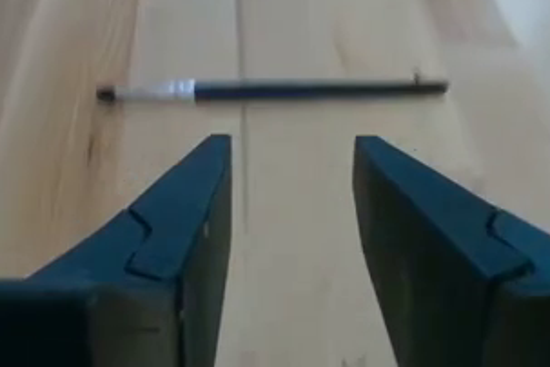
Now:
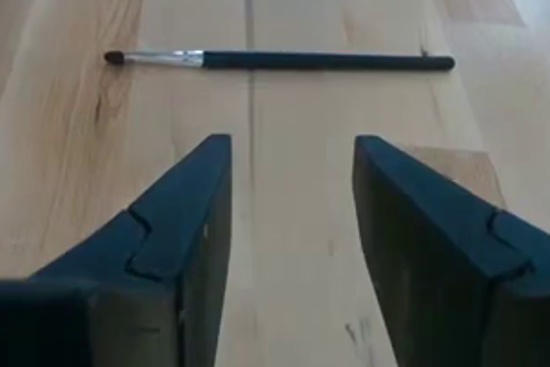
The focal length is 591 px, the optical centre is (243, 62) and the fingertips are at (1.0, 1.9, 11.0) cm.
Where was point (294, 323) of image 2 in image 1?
[290, 360]
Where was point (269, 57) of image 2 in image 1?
[261, 86]
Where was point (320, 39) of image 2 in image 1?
[313, 66]
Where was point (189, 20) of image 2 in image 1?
[181, 53]
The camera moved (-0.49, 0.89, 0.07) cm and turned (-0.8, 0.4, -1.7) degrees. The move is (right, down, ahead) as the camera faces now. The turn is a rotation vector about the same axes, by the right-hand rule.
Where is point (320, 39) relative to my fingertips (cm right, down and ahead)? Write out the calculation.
Match in image 1: (313, 66)
Lens distortion: small
Corrected for the turn = (313, 66) rotated by (0.8, -0.4, 1.7) degrees = (309, 60)
Parallax in y = 60 - 39 = 21 px
Pixels from centre = 60 - 62 = -2 px
Depth = (focal length * move down - pixels from centre * move ahead) / parallax = (591 * 0.89 - (-2) * 0.07) / 21 = (525.99 - (-0.14)) / 21 = 526.13 / 21 = 25.1 cm
Right of the camera = (x - centre x) * depth / focal length = (320 - 243) * 25.1 / 591 = 3.3 cm
Down from the camera = (y - centre y) * depth / focal length = (39 - 62) * 25.1 / 591 = -1.0 cm
From the fingertips = (right, down, depth) - fingertips = (3.3, -1.0, 25.1) - (1.0, 1.9, 11.0) = (2.3, -2.9, 14.1) cm
Is that point where the fingertips would close? no
